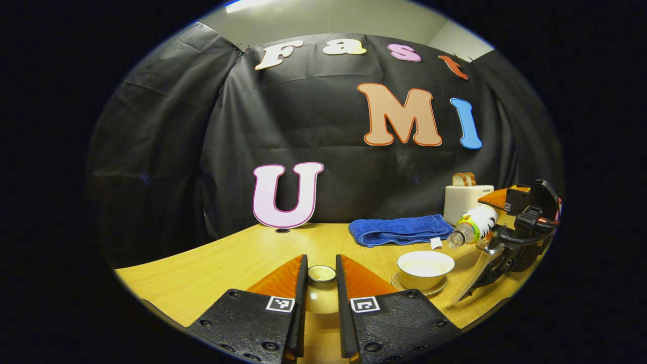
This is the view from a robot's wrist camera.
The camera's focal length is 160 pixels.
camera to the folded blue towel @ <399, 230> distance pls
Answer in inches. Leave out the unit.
17.6
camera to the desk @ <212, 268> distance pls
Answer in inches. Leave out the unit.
8.9
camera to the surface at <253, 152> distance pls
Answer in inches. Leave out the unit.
30.8
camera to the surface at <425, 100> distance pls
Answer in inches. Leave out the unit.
24.1
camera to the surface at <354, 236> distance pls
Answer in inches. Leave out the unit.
19.1
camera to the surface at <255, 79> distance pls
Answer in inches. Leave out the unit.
30.7
